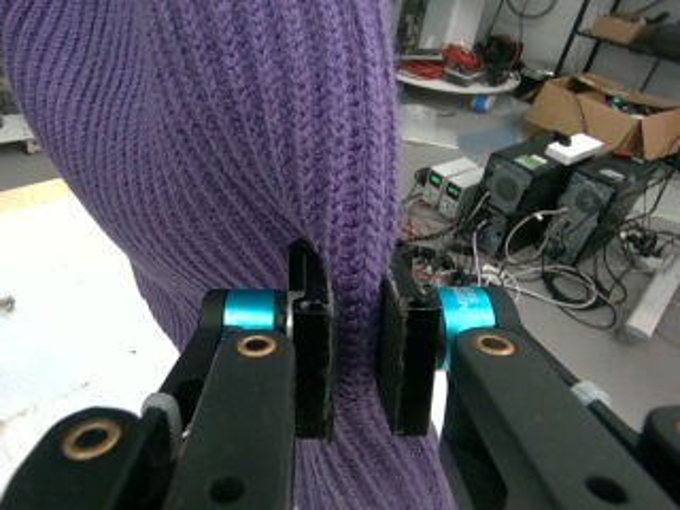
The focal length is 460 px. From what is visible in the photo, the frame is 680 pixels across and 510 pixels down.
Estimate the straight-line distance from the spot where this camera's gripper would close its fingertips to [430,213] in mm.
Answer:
1844

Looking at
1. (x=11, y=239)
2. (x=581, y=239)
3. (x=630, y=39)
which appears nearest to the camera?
(x=11, y=239)

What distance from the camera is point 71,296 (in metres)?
0.472

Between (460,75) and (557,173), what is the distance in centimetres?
145.6

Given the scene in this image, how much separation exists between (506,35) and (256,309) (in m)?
3.710

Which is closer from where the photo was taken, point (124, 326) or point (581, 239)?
point (124, 326)

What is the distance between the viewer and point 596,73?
290.8 centimetres

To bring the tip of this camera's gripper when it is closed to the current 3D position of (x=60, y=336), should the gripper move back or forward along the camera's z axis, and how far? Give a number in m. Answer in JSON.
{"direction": "forward", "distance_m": 0.319}

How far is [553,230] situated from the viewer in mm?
1705

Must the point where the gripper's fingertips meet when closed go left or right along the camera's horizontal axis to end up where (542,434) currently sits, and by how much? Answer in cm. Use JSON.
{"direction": "right", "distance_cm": 2.7}

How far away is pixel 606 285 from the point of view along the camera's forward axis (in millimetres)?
1662

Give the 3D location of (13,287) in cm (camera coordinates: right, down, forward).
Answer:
(-35.7, 3.6, 47.1)

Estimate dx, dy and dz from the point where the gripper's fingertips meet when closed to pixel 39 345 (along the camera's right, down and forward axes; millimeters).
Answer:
(-291, 80, 308)

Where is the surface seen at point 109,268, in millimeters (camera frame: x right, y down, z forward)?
(-268, 16, 512)

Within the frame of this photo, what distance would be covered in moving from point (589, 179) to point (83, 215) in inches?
60.01

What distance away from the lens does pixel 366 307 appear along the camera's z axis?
0.335 feet

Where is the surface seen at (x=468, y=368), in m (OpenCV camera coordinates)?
(0.019, 0.017, 0.071)

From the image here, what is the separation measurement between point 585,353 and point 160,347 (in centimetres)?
131.9

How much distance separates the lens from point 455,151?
2.407m

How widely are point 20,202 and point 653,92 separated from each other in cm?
314.0

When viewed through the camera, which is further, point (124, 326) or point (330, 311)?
point (124, 326)

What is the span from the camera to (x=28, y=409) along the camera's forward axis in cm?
37.1

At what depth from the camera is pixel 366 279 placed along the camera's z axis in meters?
0.100

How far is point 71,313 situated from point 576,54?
3.298 meters

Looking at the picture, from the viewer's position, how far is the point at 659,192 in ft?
7.004

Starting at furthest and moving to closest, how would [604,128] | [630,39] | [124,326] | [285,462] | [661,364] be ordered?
[630,39] > [604,128] > [661,364] > [124,326] > [285,462]

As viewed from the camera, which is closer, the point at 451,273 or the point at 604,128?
the point at 451,273
